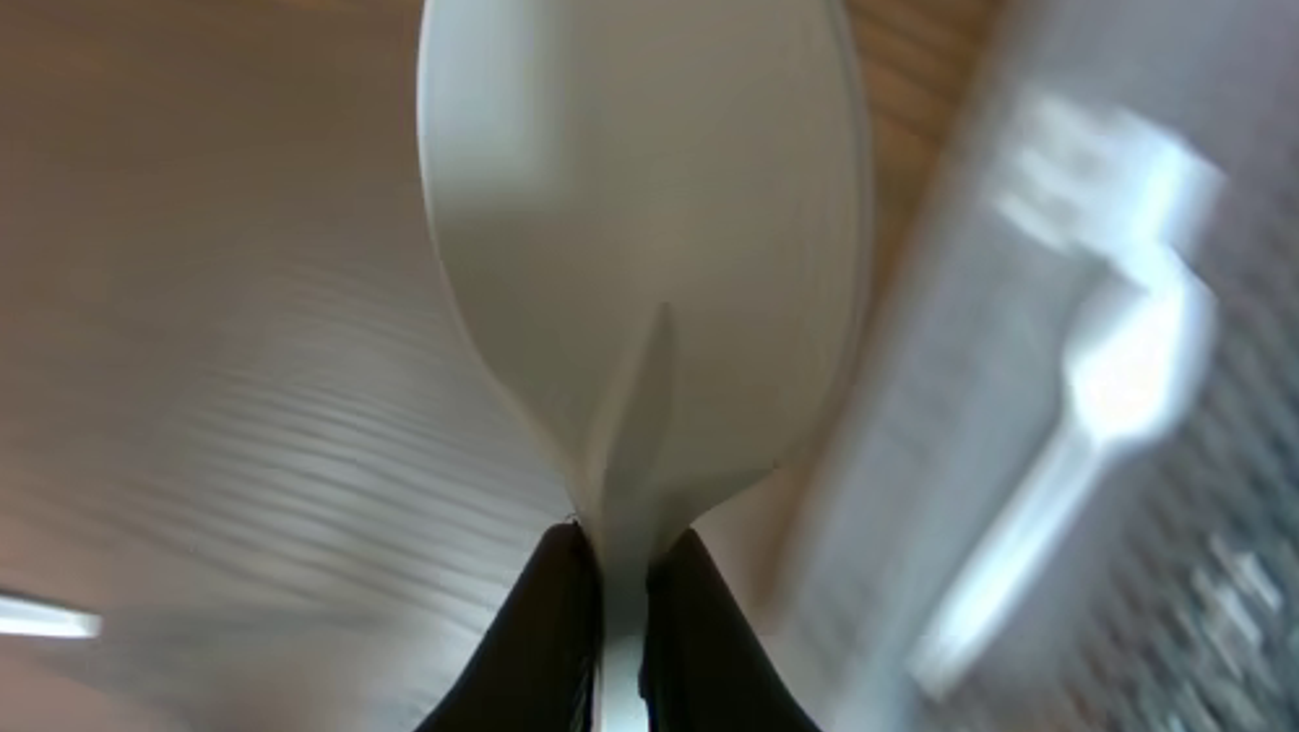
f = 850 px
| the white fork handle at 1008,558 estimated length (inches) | 4 |
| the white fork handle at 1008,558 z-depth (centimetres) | 30 |
